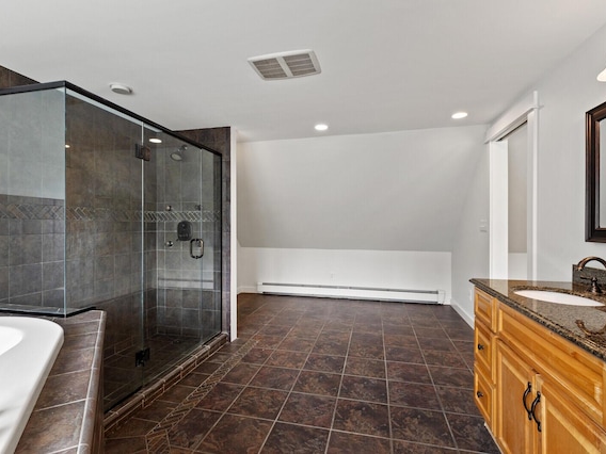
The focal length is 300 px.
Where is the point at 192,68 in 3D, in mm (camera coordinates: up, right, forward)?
(1073, -746, 2064)

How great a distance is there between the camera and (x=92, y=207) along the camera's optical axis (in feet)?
9.27

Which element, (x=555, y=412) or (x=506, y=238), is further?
(x=506, y=238)

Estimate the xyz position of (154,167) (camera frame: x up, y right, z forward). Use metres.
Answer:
(0.56, -1.40, 2.87)

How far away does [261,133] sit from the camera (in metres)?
3.51

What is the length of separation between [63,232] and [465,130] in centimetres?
394

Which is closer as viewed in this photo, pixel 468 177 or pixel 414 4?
pixel 414 4

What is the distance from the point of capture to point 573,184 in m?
1.82

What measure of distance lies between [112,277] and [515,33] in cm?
365

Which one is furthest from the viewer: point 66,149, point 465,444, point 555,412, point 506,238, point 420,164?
point 420,164

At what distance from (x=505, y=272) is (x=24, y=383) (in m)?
3.57

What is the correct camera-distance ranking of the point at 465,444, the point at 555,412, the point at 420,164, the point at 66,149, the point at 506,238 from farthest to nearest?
the point at 420,164 → the point at 506,238 → the point at 66,149 → the point at 465,444 → the point at 555,412

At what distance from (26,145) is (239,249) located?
3536 mm

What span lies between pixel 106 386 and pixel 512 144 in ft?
14.2

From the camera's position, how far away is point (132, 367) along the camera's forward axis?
96.0 inches

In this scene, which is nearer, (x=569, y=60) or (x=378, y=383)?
(x=569, y=60)

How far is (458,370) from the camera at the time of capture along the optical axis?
2.60 m

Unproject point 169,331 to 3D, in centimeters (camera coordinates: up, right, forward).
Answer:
(-108, -137, 313)

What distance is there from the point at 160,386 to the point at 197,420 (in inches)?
19.9

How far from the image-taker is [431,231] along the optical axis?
14.4ft

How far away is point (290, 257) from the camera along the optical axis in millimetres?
5240

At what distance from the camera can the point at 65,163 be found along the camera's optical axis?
2.20m

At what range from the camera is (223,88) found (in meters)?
2.36
